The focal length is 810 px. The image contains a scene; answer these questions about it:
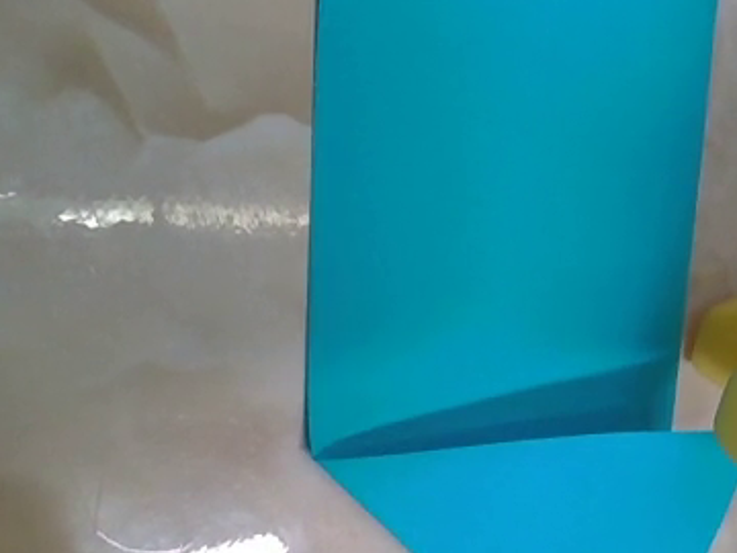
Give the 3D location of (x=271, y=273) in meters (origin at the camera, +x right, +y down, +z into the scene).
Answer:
(-0.013, 0.000, 0.111)

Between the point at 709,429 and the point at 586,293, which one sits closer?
the point at 586,293

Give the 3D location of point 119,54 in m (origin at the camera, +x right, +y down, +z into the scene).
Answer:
(-0.028, -0.025, 0.095)

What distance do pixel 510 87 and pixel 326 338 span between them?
53 mm

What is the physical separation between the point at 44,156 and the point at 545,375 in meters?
0.096

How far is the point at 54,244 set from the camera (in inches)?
3.69

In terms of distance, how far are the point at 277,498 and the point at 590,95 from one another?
0.090 m

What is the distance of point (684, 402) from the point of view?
7.20 inches

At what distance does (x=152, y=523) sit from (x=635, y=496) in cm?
11.5

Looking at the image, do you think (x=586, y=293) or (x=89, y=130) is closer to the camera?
(x=89, y=130)

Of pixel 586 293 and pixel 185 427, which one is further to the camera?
pixel 586 293

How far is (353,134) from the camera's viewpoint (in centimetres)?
11.7

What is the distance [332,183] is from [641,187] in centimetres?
7.5

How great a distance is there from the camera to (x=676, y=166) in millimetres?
167

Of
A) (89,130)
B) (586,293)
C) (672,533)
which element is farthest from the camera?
(672,533)

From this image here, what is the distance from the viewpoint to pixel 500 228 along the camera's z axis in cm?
13.7

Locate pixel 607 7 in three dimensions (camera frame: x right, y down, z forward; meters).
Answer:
(0.043, -0.048, 0.147)

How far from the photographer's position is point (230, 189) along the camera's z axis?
106 mm

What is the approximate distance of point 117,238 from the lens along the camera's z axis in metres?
0.098

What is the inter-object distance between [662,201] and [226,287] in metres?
0.100

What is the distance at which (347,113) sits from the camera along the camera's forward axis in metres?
0.116

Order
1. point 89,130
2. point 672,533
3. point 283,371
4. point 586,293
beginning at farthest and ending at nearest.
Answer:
point 672,533, point 586,293, point 283,371, point 89,130

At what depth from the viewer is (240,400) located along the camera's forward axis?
11.1cm
